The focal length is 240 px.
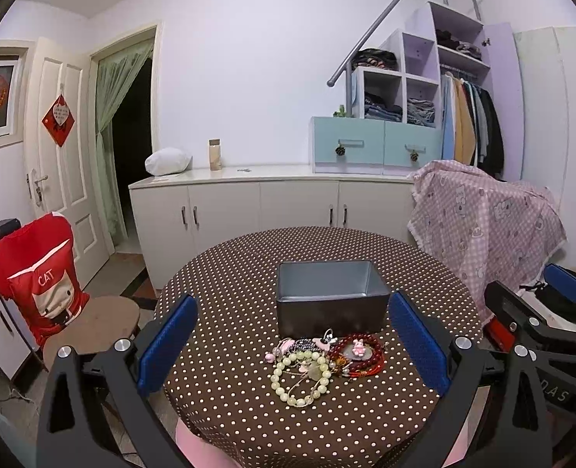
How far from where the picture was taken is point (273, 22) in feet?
3.711

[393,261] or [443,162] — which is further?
[443,162]

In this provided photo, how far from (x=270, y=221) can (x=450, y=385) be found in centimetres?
114.3

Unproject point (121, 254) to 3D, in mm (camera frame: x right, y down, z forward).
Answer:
(-1647, 218, 1949)

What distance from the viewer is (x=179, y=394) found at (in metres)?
0.202

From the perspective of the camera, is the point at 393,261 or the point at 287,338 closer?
the point at 287,338

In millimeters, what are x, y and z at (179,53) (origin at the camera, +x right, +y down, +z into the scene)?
(-792, -1284, 1219)

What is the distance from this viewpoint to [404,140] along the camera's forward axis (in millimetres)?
1087

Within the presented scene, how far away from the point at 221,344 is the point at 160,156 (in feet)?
4.561

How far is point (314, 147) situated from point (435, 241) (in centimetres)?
75.9

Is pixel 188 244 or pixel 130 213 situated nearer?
pixel 188 244

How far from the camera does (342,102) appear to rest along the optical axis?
4.405ft

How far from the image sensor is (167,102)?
4.485 ft

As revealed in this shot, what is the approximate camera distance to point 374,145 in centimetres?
111.1

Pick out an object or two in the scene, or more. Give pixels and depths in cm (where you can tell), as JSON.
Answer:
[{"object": "pale bead bracelet", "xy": [300, 379]}, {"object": "gray box", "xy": [330, 302], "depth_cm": 27.1}, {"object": "table", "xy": [230, 282], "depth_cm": 42.2}]

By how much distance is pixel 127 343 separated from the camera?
2.58 inches

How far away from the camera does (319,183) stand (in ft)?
3.614

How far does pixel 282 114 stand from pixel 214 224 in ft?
2.671
